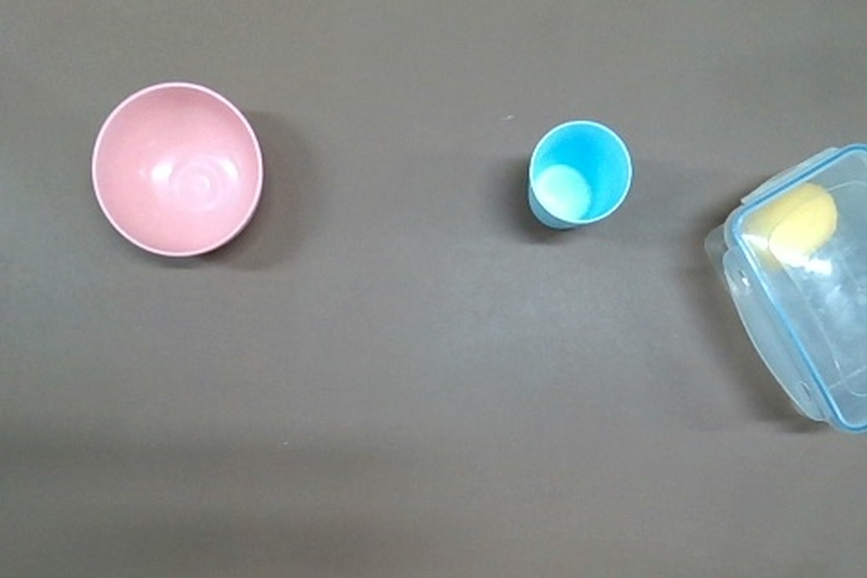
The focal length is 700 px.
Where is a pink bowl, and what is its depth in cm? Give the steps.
Position in the image: (176, 168)
Edge pixels: (177, 83), (177, 255)
Size in the image = 255 - 83 = 172 px
True size ≈ 13.3 cm
Distance = focal length × true size / size in the image = 700 × 13.3 / 172 = 54.1 cm
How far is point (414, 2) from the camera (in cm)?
58.8
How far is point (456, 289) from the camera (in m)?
0.603
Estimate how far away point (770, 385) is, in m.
0.610
